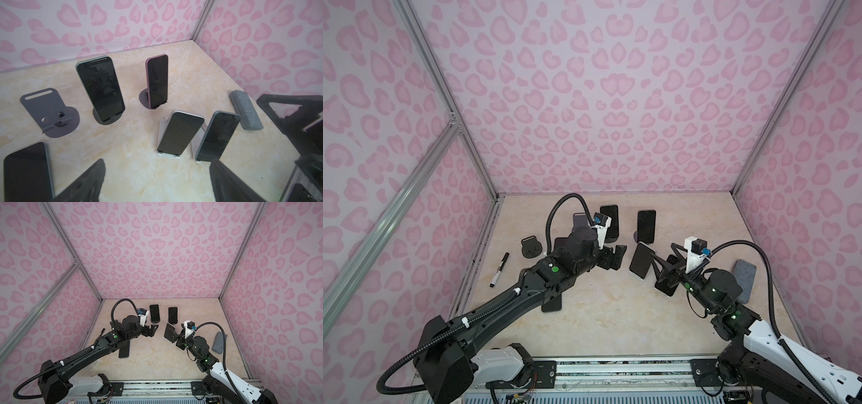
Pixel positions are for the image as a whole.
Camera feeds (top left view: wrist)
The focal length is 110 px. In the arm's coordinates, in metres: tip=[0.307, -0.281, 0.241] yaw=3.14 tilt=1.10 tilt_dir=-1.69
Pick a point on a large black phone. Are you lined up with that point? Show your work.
Large black phone: at (101, 89)
Going straight down, the gripper lands at: (136, 181)
Gap right in the image ≈ -0.101 m
Gap up in the image ≈ 0.160 m
Image right, in the arm's axes = (cos(yaw), sin(yaw)) = (cos(3.14), sin(3.14)) = (-1.000, 0.002)
Image up, in the arm's axes = (-sin(yaw), cos(yaw)) = (-0.002, -1.000)
Move = gap right · image right + gap up · image up = -0.101 · (-1.000, 0.002) + 0.160 · (-0.002, -1.000) = (0.101, -0.160) m
Goal = tip + move = (0.307, -0.281) + (0.101, -0.160) = (0.408, -0.441) m
Distance to move = √(0.101² + (-0.160)²) = 0.189 m
Lined up (within 0.02 m)? 0.189 ≥ 0.02, so no
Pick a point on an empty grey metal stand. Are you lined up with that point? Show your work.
Empty grey metal stand: at (44, 104)
Going straight down, the gripper lands at: (136, 181)
Gap right in the image ≈ -0.212 m
Gap up in the image ≈ 0.125 m
Image right, in the arm's axes = (cos(yaw), sin(yaw)) = (cos(3.14), sin(3.14)) = (-1.000, 0.002)
Image up, in the arm's axes = (-sin(yaw), cos(yaw)) = (-0.002, -1.000)
Move = gap right · image right + gap up · image up = -0.212 · (-1.000, 0.002) + 0.125 · (-0.002, -1.000) = (0.212, -0.125) m
Goal = tip + move = (0.307, -0.281) + (0.212, -0.125) = (0.519, -0.406) m
Distance to move = √(0.212² + (-0.125)²) = 0.246 m
Lined up (within 0.02 m)? 0.246 ≥ 0.02, so no
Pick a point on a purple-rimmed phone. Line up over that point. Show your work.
Purple-rimmed phone: at (157, 80)
Going straight down, the gripper lands at: (136, 181)
Gap right in the image ≈ 0.031 m
Gap up in the image ≈ 0.216 m
Image right, in the arm's axes = (cos(yaw), sin(yaw)) = (cos(3.14), sin(3.14)) = (-1.000, 0.002)
Image up, in the arm's axes = (-sin(yaw), cos(yaw)) = (-0.002, -1.000)
Move = gap right · image right + gap up · image up = 0.031 · (-1.000, 0.002) + 0.216 · (-0.002, -1.000) = (-0.031, -0.216) m
Goal = tip + move = (0.307, -0.281) + (-0.031, -0.216) = (0.276, -0.497) m
Distance to move = √((-0.031)² + (-0.216)²) = 0.218 m
Lined up before moving (within 0.02 m)? 0.218 ≥ 0.02, so no
